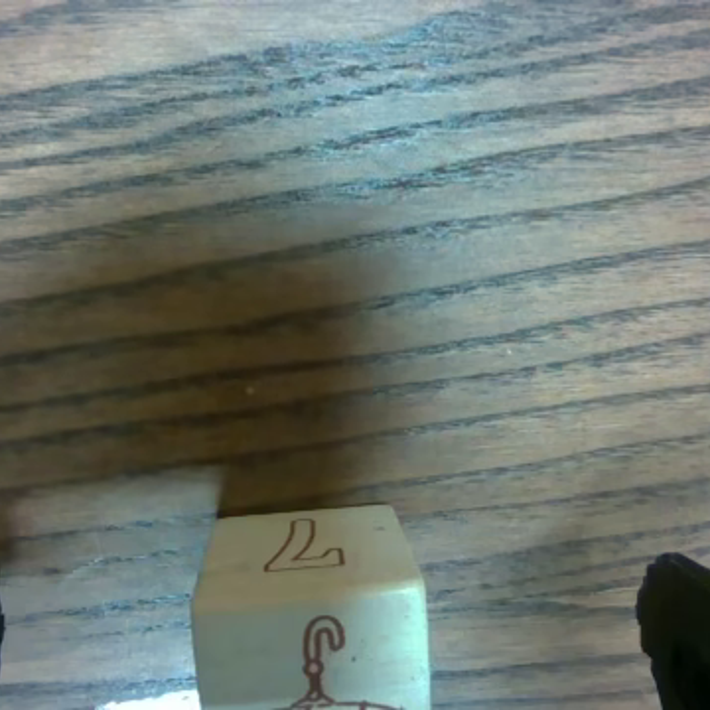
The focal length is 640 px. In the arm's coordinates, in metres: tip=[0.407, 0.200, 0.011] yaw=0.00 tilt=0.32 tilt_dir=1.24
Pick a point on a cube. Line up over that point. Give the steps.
Cube: at (308, 600)
Where the gripper would land: (333, 586)
Gap right in the image ≈ -0.004 m
Gap up in the image ≈ 0.006 m (measured in the arm's xy plane; from this camera angle, the point appears below the landing spot)
Image right, in the arm's axes = (cos(yaw), sin(yaw)) = (cos(0.00), sin(0.00)) = (1.000, 0.000)
Image up, in the arm's axes = (-sin(yaw), cos(yaw)) = (0.000, 1.000)
Move = gap right * image right + gap up * image up = -0.004 * (1.000, 0.000) + 0.006 * (0.000, 1.000) = (-0.004, 0.006) m
Goal = tip + move = (0.407, 0.200) + (-0.004, 0.006) = (0.403, 0.206) m
Distance to move = sqrt((-0.004)^2 + 0.006^2) = 0.007 m
Already lined up (within 0.02 m)? 0.007 < 0.02, so yes
